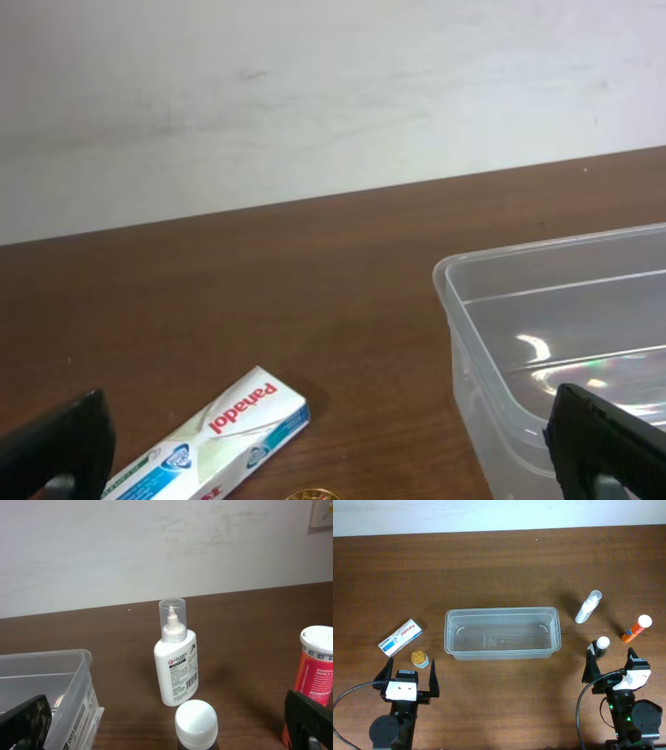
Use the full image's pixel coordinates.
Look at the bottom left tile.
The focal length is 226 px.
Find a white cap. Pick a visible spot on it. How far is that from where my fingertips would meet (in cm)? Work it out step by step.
Where the fingertips would meet: at (157, 706), depth ≈ 9.5 cm
White cap: at (196, 721), depth ≈ 15.0 cm
Ahead = object depth − fingertip depth = 15.0 − 9.5 = 5.5 cm
Right of the fingertips ≈ 2.6 cm
Down from the fingertips ≈ 3.0 cm
Straight-line distance = √(ahead² + right² + down²) = √(5.5² + 2.6² + 3.0²) = 6.8 cm
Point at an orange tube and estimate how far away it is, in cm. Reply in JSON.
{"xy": [320, 667], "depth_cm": 17.1}
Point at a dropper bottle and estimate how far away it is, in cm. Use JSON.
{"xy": [175, 663], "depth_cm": 26.3}
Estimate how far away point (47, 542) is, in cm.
56.3
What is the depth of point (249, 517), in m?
0.506
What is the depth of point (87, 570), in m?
0.594
